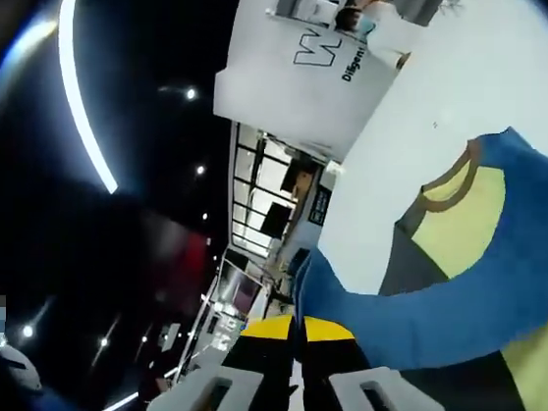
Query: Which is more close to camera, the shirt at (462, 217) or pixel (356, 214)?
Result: The shirt at (462, 217).
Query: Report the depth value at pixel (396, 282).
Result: 25.8 cm.
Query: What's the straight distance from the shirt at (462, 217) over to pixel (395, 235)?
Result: 14.8 cm.
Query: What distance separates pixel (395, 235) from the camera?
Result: 31.9 cm.
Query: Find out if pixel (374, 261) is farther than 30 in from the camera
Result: No.
